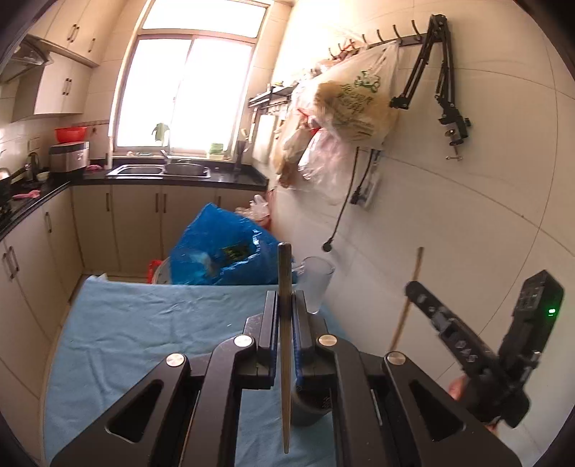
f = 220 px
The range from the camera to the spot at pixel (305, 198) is 38.5 in.
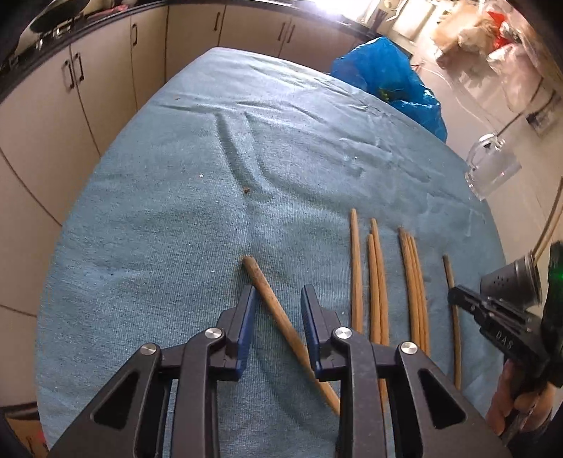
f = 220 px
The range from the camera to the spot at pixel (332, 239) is 6.4 in.
